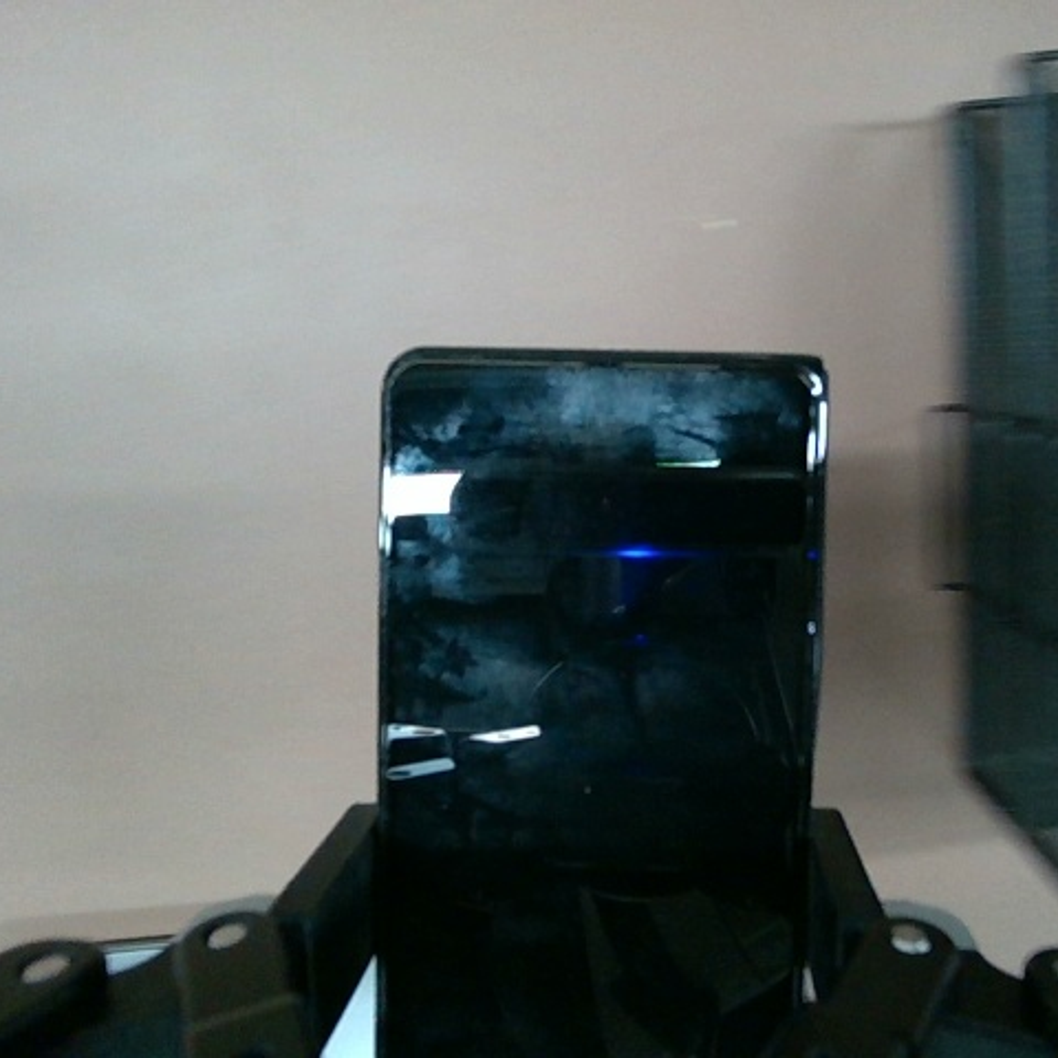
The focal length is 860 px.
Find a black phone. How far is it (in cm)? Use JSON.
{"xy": [600, 519], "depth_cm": 13.3}
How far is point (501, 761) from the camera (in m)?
0.14
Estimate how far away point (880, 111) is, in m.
0.38
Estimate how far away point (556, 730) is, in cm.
13.5
